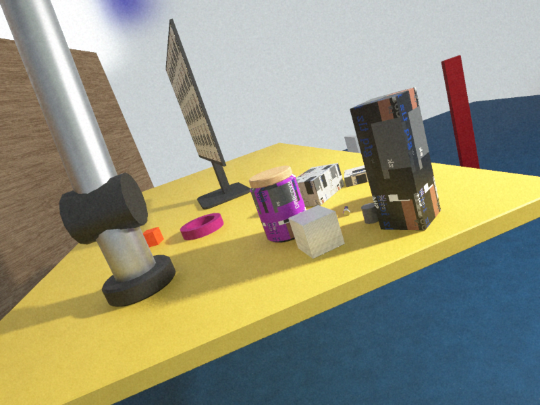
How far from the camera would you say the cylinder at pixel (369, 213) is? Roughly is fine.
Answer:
60cm
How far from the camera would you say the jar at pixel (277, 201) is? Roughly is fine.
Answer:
62cm
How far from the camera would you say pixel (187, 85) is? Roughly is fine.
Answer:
96cm
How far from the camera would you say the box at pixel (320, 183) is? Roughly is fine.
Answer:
78cm
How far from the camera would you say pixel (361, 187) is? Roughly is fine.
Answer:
81cm
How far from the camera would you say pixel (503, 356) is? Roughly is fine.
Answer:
117cm
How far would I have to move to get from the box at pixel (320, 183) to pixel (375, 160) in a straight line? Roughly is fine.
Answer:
27cm
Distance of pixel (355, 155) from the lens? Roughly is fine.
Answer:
115cm
